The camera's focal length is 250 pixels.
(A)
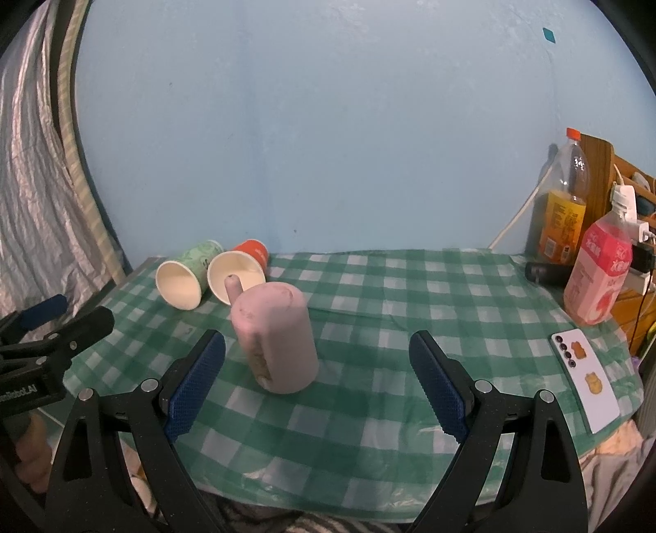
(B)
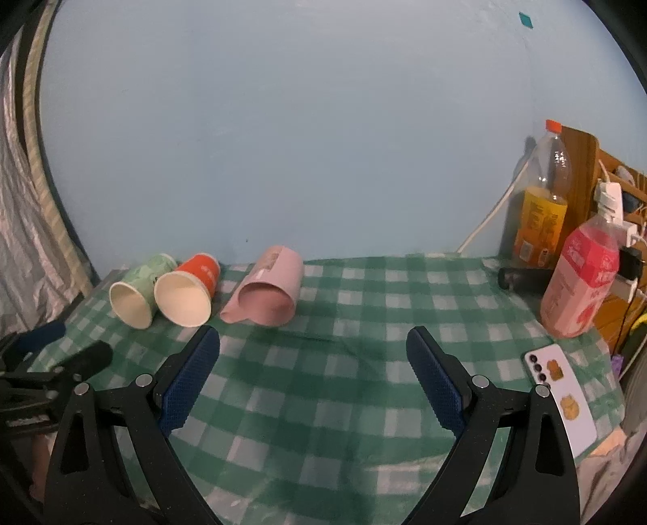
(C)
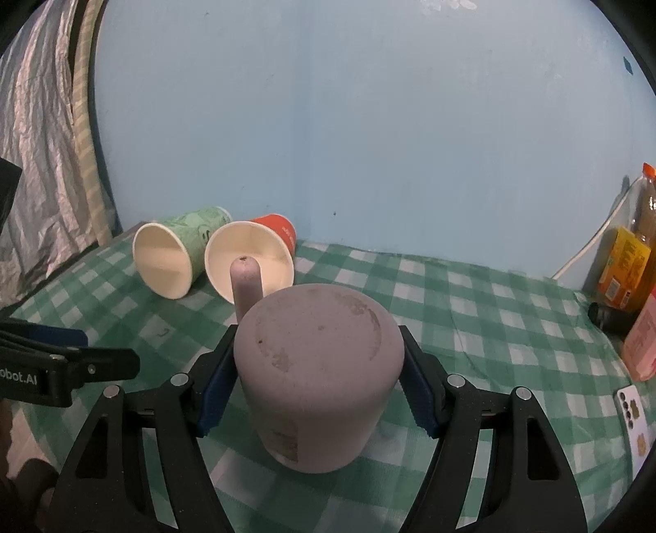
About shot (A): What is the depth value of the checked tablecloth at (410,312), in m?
The depth at the checked tablecloth at (410,312) is 0.316 metres.
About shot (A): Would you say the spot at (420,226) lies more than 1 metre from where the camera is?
no
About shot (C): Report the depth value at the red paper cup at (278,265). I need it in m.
The distance between the camera and the red paper cup at (278,265) comes out to 0.245 metres.
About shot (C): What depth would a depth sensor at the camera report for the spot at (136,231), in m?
The camera is separated from the spot at (136,231) by 0.399 metres.
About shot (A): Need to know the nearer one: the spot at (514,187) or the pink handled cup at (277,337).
Comparing how far the spot at (514,187) and the pink handled cup at (277,337) are from the camera, the nearer is the pink handled cup at (277,337).
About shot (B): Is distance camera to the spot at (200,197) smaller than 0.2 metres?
no
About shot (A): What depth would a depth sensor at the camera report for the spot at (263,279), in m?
The distance between the lens and the spot at (263,279) is 0.352 metres.
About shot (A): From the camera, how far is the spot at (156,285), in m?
Looking through the camera, the spot at (156,285) is about 0.435 metres away.
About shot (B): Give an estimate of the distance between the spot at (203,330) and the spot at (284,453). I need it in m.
A straight line from the spot at (203,330) to the spot at (284,453) would be 0.160 metres long.
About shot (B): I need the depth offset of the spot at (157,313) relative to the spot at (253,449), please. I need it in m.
Behind the spot at (253,449), at a greater camera distance, sits the spot at (157,313), by 0.170 metres.
